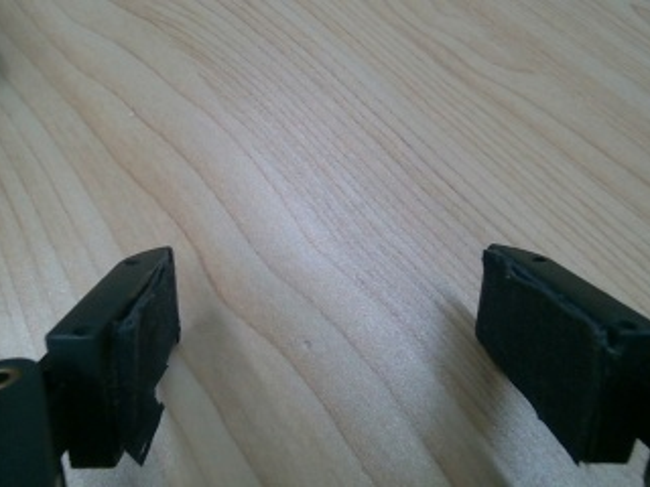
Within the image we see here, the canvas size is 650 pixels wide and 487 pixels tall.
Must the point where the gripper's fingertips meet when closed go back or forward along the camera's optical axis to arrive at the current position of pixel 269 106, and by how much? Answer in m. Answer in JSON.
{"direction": "forward", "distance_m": 0.027}

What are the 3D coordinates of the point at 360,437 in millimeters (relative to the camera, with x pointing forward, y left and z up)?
(93, -7, -41)

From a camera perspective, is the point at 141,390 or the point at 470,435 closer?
the point at 141,390

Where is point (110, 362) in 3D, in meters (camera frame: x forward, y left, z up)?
(0.061, 0.031, -0.017)

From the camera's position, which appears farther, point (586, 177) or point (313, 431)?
point (586, 177)

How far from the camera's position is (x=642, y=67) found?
0.160 m

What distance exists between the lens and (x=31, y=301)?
0.334ft

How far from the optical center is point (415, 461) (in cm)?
9.2

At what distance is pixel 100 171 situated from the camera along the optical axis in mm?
123

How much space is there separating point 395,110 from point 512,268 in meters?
0.079

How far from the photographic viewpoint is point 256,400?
0.095 metres

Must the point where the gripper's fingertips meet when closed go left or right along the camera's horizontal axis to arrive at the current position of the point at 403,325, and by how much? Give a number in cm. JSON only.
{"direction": "right", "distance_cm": 1.9}

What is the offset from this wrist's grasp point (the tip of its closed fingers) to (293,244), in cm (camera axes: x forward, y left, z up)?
(0.3, 0.8, 0.6)

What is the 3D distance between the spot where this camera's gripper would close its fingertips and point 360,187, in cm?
2.8

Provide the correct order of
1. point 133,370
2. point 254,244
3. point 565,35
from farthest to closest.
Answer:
point 565,35 → point 254,244 → point 133,370

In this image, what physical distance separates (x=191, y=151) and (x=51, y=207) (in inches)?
1.65

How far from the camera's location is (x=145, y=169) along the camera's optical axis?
0.407 ft

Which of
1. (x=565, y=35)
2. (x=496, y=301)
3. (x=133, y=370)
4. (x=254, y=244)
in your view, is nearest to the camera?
(x=133, y=370)

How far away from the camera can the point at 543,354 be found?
72 mm

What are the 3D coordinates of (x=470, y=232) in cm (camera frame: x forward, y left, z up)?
(12.1, -3.8, 0.3)

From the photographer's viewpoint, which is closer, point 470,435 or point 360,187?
point 470,435

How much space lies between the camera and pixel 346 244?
11.6 centimetres

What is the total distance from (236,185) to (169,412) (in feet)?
0.203

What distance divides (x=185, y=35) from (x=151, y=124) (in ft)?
0.147

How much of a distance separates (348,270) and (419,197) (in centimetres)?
3.1

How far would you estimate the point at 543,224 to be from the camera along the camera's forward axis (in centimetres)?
12.4
